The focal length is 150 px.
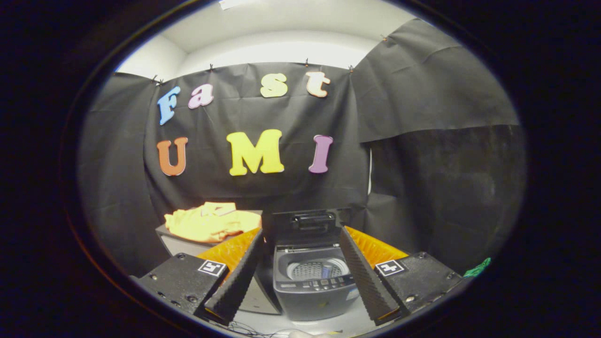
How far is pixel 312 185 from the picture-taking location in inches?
40.65

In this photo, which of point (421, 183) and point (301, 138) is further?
point (301, 138)

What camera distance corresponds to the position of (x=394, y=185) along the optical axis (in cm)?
78.1

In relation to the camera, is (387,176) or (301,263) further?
(387,176)

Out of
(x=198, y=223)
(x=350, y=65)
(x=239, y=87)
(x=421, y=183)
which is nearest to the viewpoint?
(x=198, y=223)

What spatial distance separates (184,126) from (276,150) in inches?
28.97

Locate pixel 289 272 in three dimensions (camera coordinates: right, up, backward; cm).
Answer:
(-6.8, -53.5, -54.3)

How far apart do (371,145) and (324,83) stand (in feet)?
2.044

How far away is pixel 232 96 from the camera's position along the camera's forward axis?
2.704 feet

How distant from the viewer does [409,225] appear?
0.647 m

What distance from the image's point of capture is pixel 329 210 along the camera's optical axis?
626 mm

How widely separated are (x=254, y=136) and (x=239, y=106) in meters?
0.274

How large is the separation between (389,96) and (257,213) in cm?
92.3

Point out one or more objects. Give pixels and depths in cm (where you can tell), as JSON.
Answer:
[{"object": "bare perforated drum", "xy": [315, 270], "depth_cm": 56.7}, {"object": "tabletop", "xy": [338, 326]}, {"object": "grey box", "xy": [181, 243]}, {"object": "small green scrap", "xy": [479, 269]}, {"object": "black lid", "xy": [310, 224], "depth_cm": 62.4}]

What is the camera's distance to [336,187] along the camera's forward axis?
104.3 centimetres

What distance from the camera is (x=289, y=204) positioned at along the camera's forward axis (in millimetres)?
1015

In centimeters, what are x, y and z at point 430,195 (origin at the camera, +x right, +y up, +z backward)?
(59.2, -13.0, -51.4)

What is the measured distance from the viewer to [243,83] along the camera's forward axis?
0.821 m
